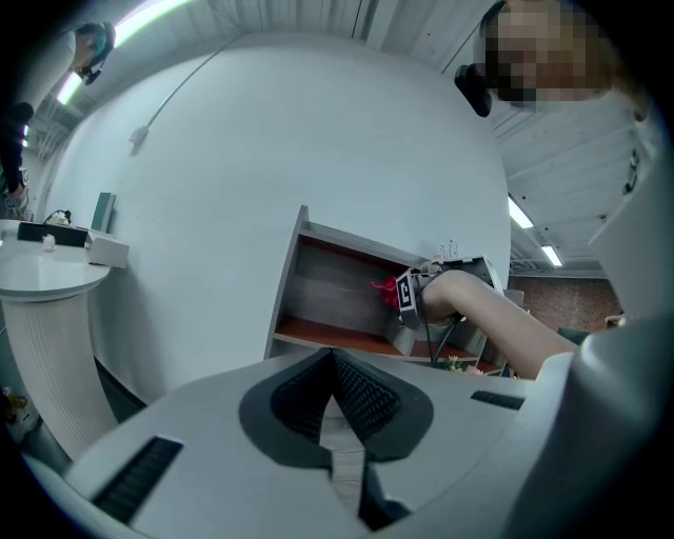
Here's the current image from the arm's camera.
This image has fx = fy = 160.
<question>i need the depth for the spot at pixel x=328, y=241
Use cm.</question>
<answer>31.0 cm</answer>
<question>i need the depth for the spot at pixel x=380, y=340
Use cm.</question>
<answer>40.9 cm</answer>
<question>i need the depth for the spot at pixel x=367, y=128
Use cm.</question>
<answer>47.0 cm</answer>
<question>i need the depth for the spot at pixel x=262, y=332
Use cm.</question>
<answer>40.8 cm</answer>
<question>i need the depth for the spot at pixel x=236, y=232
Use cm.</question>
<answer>40.3 cm</answer>
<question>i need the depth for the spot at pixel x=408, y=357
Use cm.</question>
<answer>32.7 cm</answer>
